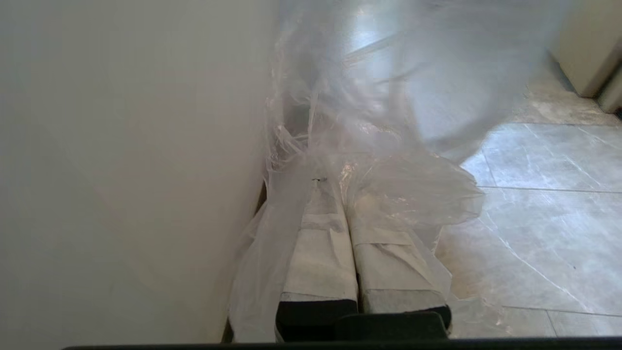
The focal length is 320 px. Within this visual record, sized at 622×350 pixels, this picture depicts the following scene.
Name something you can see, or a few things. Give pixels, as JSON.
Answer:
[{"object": "trash bag", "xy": [388, 146]}]

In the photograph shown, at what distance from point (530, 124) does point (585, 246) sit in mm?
576

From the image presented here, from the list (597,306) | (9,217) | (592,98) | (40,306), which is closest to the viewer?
(9,217)

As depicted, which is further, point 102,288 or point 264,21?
point 264,21

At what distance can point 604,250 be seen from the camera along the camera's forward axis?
87.8cm

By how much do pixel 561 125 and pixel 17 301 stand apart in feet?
5.388

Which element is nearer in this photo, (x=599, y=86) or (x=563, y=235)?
(x=563, y=235)

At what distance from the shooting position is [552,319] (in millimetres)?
757

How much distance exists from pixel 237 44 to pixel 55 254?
1.642 feet

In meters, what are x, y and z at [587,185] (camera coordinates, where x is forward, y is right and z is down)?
(1.041, 0.910, 0.016)

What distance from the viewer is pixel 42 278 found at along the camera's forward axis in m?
0.299

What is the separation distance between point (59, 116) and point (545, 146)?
142.9 cm

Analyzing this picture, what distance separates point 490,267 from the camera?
0.854m

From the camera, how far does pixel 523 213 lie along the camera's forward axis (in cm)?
97.3

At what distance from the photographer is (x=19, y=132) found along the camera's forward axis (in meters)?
0.229

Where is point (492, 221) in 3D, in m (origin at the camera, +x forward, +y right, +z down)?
(0.954, 0.544, 0.122)

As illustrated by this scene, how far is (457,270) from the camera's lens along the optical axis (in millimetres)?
850

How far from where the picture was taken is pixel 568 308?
2.532ft
